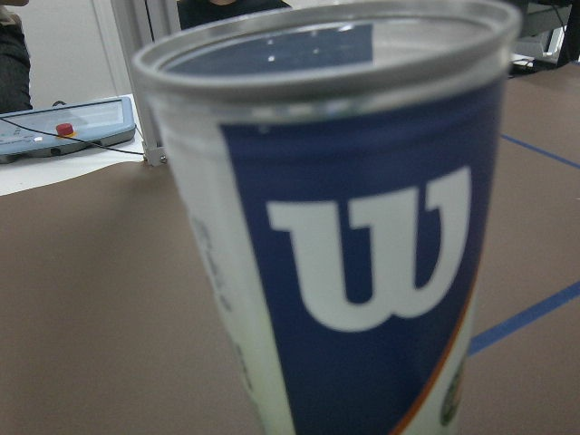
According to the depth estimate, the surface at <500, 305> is 31 centimeters from the camera.
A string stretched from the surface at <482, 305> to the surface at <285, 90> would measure 27 centimeters.
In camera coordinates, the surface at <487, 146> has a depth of 13 centimeters.
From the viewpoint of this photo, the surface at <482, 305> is 31 centimeters away.
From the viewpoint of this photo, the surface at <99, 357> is 28 centimeters away.
